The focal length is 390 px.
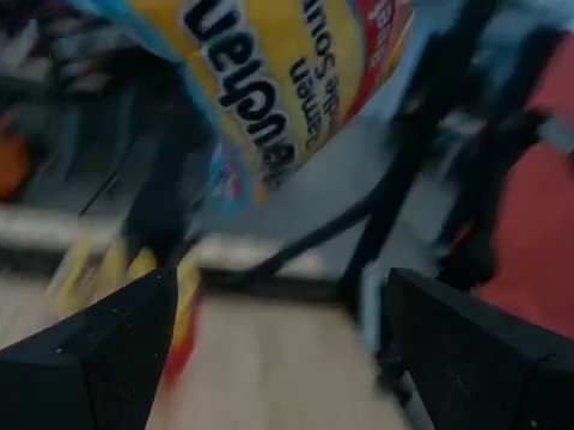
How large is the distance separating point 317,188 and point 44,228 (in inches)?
120.85

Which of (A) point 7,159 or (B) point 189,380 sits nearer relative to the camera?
(B) point 189,380

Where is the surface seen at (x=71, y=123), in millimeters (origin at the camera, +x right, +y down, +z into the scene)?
(-1642, -696, 2802)

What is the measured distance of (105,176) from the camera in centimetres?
280.4

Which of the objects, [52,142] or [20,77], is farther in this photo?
[52,142]

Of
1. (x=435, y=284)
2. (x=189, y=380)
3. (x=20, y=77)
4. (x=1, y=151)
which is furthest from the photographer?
(x=20, y=77)

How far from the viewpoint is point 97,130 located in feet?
9.59

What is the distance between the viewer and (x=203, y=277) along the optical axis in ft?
2.20

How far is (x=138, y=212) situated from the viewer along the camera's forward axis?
0.54 metres

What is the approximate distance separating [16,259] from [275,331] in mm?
429

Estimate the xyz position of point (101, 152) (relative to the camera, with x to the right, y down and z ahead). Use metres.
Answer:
(-1.511, -0.510, 3.018)

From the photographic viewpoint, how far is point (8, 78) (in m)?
2.27

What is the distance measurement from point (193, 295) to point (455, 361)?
0.45m

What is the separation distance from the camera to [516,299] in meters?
2.75

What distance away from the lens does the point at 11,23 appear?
265.4cm

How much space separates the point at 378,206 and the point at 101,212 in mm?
2199

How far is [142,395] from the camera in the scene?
3.07 inches
